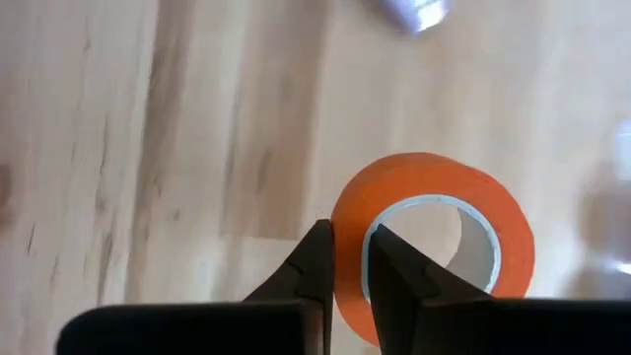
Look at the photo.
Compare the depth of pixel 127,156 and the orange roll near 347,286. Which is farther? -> pixel 127,156
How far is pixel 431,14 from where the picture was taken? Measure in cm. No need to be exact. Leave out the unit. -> 18
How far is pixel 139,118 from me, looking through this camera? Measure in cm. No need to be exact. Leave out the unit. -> 17
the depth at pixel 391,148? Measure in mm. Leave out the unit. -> 186
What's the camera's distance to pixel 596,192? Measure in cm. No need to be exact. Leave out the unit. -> 21
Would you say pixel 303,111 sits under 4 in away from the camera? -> no
